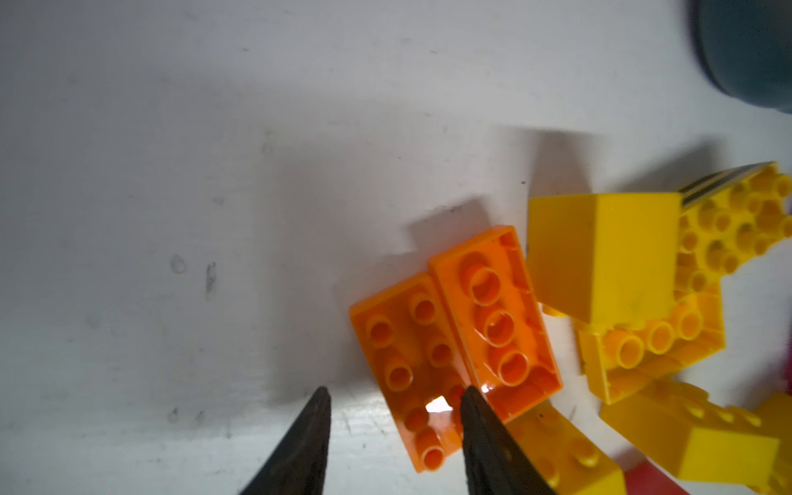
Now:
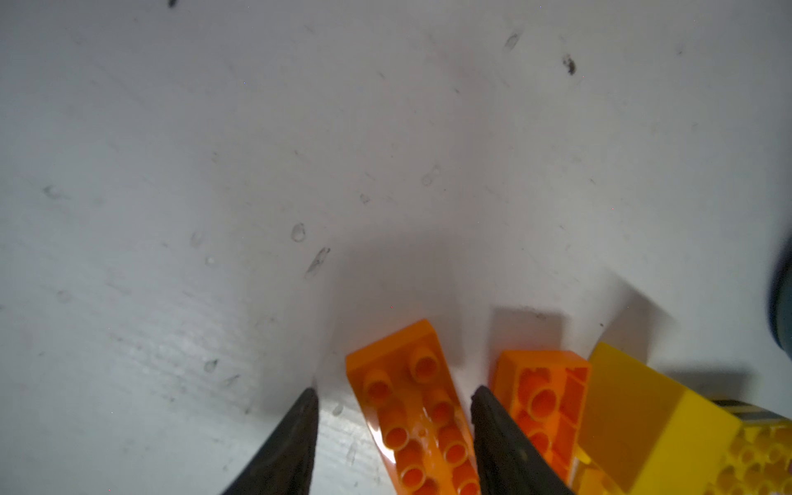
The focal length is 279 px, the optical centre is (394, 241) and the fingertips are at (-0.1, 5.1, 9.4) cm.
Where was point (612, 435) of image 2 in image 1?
[564, 278]
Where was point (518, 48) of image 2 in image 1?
out of view
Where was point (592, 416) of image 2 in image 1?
[540, 271]
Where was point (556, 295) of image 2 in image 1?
[460, 181]
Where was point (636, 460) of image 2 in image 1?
[585, 288]
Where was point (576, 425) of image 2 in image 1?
[528, 289]
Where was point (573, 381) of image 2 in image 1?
[508, 250]
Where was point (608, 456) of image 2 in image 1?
[567, 299]
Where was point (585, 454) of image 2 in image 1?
[554, 309]
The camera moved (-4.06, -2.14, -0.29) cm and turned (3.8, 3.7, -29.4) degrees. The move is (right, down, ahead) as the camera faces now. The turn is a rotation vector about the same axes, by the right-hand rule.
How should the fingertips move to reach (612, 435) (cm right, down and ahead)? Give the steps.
In image 1: (564, 278)
Lens distortion: small
Corrected for the turn = (564, 278) rotated by (-3.8, -3.7, 29.4) degrees = (501, 368)
Disparity in x = 501 - 612 = -111 px
Pixels from centre = 501 - 394 = 107 px
Depth = (focal length * move right - pixels from centre * move ahead) / disparity = (279 * (-4.06) - 107 * (-0.29)) / (-111) = (-1132.74 - (-31.03)) / (-111) = -1101.71 / (-111) = 9.9 cm
Right of the camera ≈ 7.8 cm
Down from the camera ≈ 6.5 cm
From the fingertips = (right, down, depth) - fingertips = (7.8, 6.5, 9.9) - (-0.1, 5.1, 9.4) = (7.9, 1.4, 0.5) cm
Between the fingers? no
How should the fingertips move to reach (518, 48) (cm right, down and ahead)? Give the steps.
In image 1: out of view, so can't triangulate
Depth by eye ≈ 9.4 cm
Right of the camera ≈ 4.2 cm
Down from the camera ≈ -6.1 cm
From the fingertips = (right, down, depth) - fingertips = (4.2, -6.1, 9.4) - (-0.1, 5.1, 9.4) = (4.3, -11.2, 0.0) cm
Between the fingers? no
